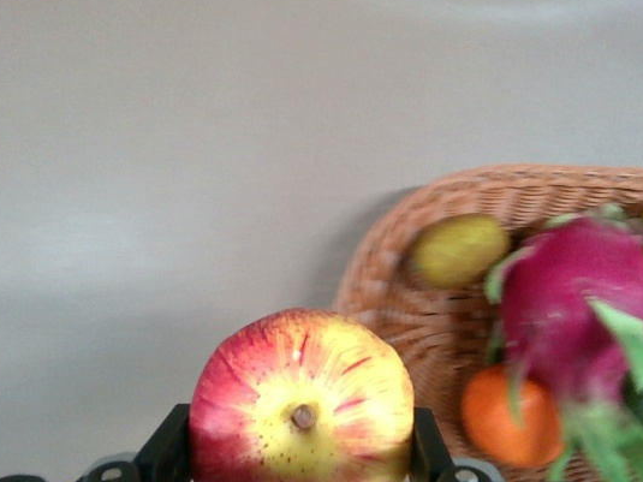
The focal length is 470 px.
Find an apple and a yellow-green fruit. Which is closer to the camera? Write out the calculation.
Apple: pixel (302, 405), depth: about 13.0 cm
Yellow-green fruit: pixel (454, 251), depth: about 31.9 cm
Depths: 13.0 < 31.9
Closer: apple
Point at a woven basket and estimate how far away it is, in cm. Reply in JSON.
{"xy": [439, 329], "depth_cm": 36.8}
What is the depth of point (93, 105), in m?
0.375
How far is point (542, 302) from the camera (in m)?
0.288
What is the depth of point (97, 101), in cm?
37.5
